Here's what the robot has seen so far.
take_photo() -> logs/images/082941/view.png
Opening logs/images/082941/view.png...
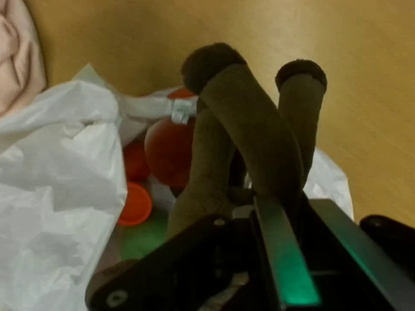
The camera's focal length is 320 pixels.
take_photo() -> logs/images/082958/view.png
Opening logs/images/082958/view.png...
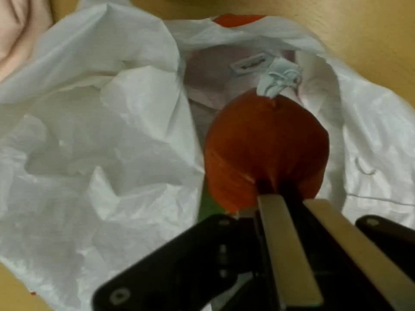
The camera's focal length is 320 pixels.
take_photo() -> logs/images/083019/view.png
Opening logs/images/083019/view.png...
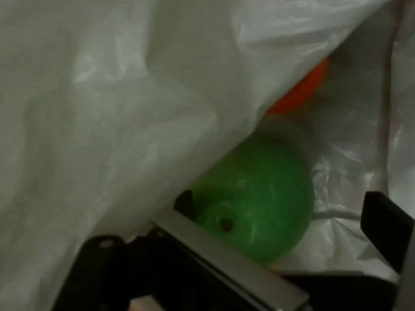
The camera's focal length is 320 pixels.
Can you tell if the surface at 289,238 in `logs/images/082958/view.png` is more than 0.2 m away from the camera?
Nope.
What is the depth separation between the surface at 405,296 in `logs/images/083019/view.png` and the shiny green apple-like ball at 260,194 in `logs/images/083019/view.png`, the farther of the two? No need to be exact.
It's 0.08 m deeper.
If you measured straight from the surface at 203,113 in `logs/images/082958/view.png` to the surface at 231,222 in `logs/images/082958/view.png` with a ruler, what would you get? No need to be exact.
Just about 0.22 m.
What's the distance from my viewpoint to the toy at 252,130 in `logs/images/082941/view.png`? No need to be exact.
0.14 m from the camera.
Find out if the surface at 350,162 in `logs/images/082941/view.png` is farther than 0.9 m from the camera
Nope.
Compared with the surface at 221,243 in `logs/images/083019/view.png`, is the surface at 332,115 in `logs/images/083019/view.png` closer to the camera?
Nope.
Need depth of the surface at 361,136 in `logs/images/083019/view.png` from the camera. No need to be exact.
It's 0.19 m away.
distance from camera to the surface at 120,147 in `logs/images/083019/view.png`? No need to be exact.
The camera is 0.12 m from the surface at 120,147 in `logs/images/083019/view.png`.
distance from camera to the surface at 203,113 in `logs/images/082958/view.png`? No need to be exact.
0.33 m or so.
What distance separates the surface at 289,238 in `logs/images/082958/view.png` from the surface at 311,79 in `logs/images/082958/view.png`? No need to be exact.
Around 0.23 m.
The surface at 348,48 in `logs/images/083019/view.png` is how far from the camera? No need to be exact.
Close to 0.18 m.
